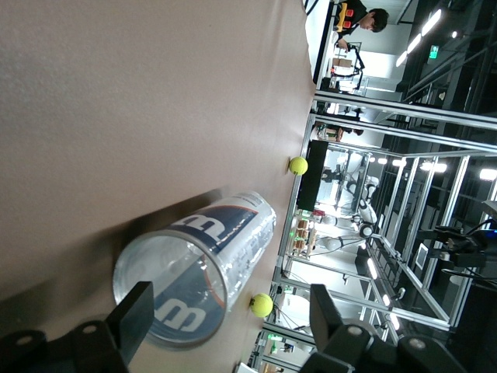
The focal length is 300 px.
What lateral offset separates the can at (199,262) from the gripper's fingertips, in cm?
Left: 3.2 centimetres.
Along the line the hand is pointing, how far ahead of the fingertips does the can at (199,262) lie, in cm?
7.9 centimetres.
